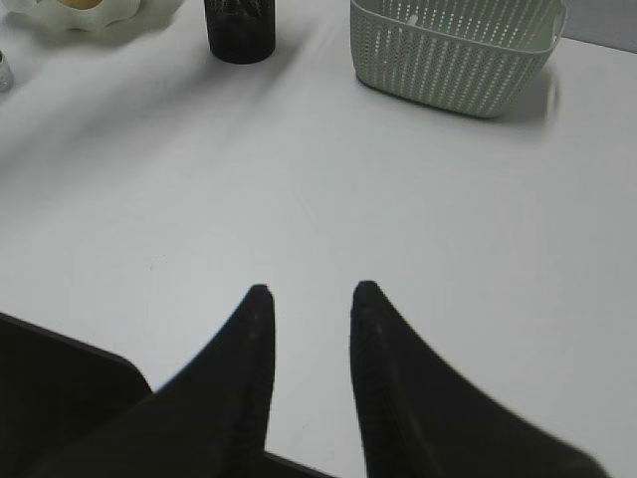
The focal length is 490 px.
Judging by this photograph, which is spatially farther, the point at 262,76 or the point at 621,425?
the point at 262,76

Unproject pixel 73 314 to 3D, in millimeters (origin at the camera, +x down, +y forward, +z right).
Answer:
(67, 356, -179)

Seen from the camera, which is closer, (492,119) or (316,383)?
(316,383)

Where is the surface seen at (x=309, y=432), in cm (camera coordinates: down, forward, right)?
(13.6, 31.8, -0.8)

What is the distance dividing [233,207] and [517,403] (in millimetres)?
264

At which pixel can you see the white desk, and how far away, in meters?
(399, 219), 0.427 meters

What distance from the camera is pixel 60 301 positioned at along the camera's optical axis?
36.1 cm

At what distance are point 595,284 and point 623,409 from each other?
3.99 inches

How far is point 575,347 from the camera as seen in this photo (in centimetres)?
36.6

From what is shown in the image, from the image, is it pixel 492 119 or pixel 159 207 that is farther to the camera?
pixel 492 119

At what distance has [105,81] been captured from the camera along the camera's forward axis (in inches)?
20.08

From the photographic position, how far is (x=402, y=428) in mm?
69

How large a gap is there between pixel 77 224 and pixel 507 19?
496mm

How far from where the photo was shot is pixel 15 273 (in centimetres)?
37.2

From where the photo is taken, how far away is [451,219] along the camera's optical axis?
0.43 meters

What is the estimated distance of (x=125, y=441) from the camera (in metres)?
0.06

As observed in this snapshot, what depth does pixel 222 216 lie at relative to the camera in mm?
415

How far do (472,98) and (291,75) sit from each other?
0.19 meters
